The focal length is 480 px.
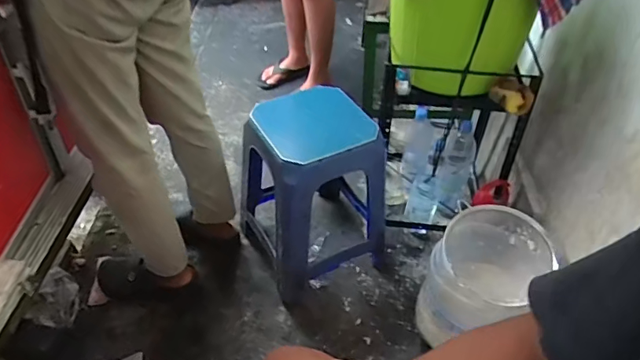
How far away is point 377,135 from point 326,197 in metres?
0.44

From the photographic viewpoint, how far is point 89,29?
29.71 inches

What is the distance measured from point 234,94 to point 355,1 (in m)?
0.95

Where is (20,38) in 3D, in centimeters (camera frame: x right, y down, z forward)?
(-51.1, -24.2, 81.0)

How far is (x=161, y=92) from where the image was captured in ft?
3.37

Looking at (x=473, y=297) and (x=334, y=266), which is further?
(x=334, y=266)

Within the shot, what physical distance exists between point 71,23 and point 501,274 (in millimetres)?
955

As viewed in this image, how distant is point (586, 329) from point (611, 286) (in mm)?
37

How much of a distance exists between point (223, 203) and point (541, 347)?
0.99 meters

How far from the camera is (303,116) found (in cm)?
117.3

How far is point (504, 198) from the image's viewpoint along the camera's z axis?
1.18 metres

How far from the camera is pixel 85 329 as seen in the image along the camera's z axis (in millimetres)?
1229

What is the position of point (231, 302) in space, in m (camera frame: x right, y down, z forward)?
(-0.255, 0.352, 1.369)

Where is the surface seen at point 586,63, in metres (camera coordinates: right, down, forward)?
(0.560, -0.245, 0.997)

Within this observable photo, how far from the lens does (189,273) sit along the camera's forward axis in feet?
4.14

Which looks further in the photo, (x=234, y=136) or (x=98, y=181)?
(x=234, y=136)

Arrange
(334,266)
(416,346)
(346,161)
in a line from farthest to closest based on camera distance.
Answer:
(334,266), (416,346), (346,161)

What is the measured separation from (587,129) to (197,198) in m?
0.97

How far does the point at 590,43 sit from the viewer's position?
969mm

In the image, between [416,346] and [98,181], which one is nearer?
[98,181]

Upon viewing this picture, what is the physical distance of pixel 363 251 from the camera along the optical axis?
1.33 meters

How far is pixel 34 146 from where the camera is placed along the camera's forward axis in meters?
0.98

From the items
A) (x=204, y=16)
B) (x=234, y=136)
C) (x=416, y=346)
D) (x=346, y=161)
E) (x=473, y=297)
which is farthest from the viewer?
(x=204, y=16)
